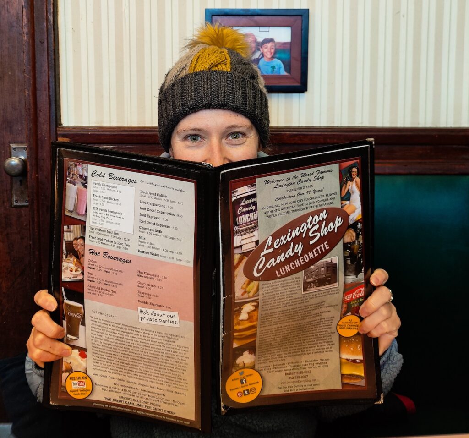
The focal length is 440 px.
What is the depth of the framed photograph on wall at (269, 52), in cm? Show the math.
Opposite edges: (204, 20), (309, 20)
True span ≈ 31.5 cm
Span in pixels = 309 - 204 = 105 px
Distance = focal length × true span / span in pixels = 440 × 31.5 / 105 = 132.0 cm
